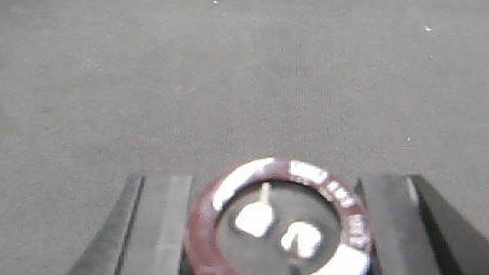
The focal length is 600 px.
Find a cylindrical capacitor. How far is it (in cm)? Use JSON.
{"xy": [279, 241], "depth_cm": 8.9}
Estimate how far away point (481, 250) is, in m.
0.09
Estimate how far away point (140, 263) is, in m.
0.09
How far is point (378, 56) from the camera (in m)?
0.78
